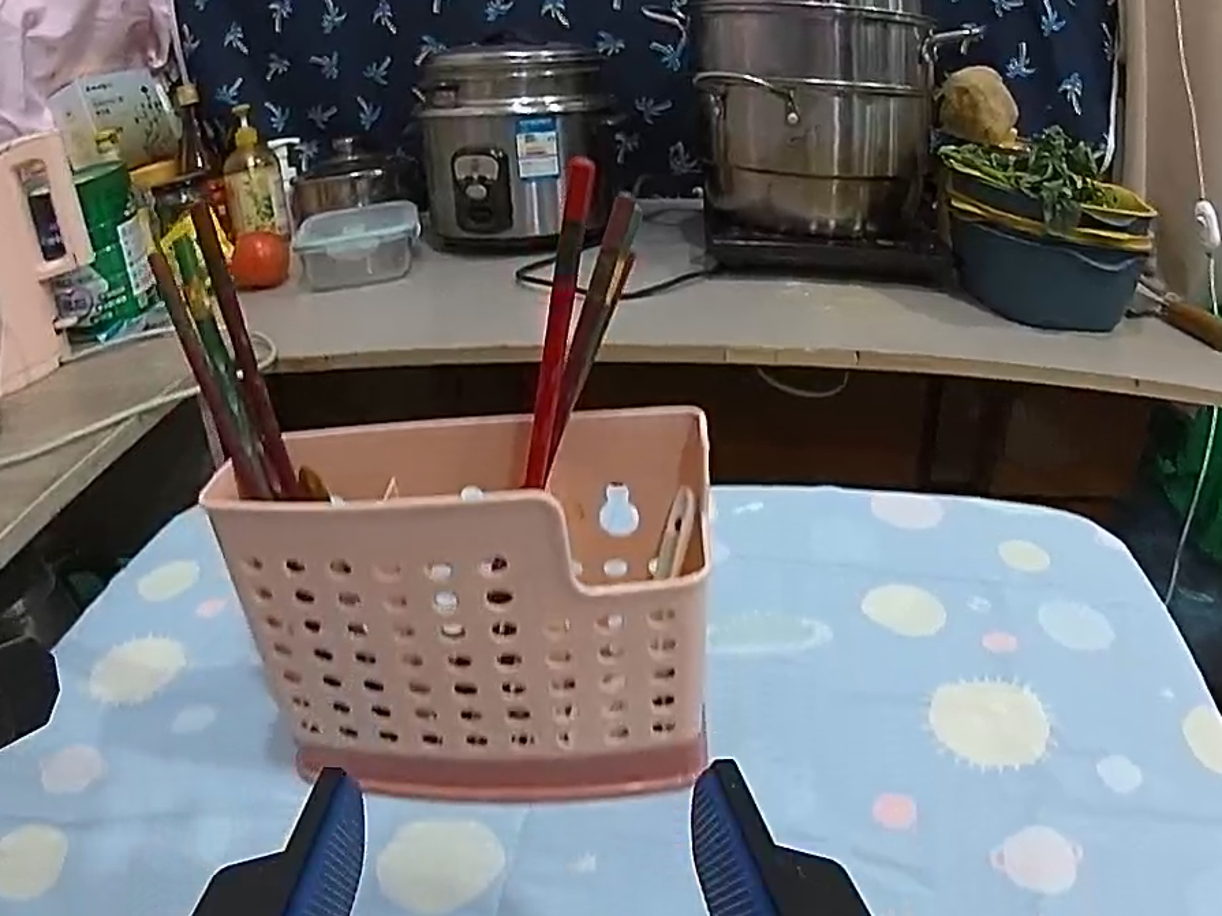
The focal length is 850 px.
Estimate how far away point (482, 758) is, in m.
0.35
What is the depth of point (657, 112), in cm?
110.8
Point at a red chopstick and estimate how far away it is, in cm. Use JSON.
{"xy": [563, 288], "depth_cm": 26.5}
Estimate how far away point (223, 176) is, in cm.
105.9
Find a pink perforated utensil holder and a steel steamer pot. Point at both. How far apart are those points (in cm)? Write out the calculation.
Pink perforated utensil holder: at (456, 632), depth ≈ 31.4 cm
Steel steamer pot: at (813, 41), depth ≈ 69.3 cm
Gap in the image plane ≈ 64.4 cm
Depth gap = 69.3 − 31.4 = 37.9 cm
Straight-line distance = √(gap in the image plane² + depth gap²) = √(64.4² + 37.9²) = 74.7 cm
